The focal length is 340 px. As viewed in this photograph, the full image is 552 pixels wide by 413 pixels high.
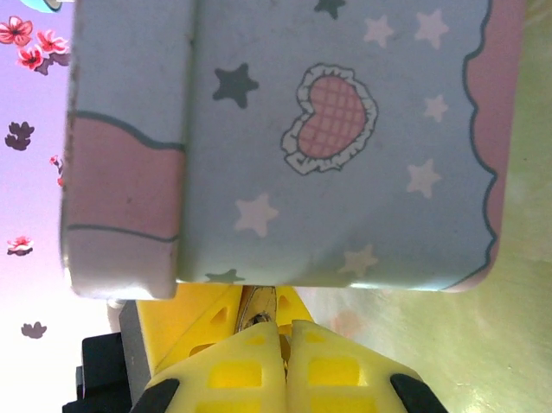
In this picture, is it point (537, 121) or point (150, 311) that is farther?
point (150, 311)

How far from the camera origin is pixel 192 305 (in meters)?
0.102

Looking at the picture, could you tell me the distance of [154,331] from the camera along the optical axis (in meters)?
0.101

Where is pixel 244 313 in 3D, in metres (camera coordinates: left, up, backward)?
(0.010, -0.034, -0.106)

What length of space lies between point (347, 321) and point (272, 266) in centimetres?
14.7

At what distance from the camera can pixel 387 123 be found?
0.215ft

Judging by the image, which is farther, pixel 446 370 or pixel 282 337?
pixel 446 370

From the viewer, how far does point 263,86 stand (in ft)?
0.202

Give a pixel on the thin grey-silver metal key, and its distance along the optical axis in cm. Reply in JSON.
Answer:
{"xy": [257, 313], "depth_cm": 10.6}

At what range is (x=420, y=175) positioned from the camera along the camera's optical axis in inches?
2.65

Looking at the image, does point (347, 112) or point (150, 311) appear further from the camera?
point (150, 311)

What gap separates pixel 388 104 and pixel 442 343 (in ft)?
0.301

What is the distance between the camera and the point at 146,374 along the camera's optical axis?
0.327 feet

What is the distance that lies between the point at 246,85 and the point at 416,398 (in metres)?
0.062

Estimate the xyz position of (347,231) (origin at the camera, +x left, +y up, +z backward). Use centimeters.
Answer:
(-1.4, -0.5, -6.7)

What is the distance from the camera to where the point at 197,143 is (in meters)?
0.061

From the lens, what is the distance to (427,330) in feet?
0.403

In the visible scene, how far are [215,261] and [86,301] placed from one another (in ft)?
2.364
